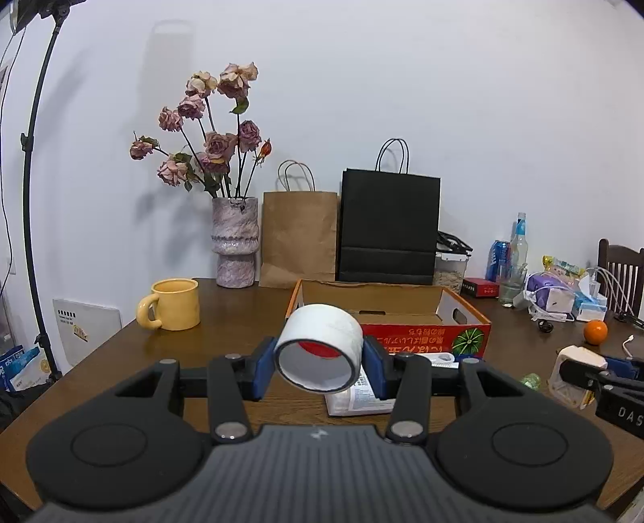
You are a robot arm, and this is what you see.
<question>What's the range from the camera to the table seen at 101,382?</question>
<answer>Estimated at 12.4 in.</answer>
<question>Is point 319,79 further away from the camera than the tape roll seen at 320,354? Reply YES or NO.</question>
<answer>YES</answer>
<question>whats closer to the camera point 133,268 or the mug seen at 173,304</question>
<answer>The mug seen at 173,304 is closer.</answer>
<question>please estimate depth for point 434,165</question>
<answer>Point 434,165 sits about 31.9 in away.</answer>
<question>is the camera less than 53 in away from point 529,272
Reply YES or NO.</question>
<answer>YES</answer>
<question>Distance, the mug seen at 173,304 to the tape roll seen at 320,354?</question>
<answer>17.3 in or so.</answer>
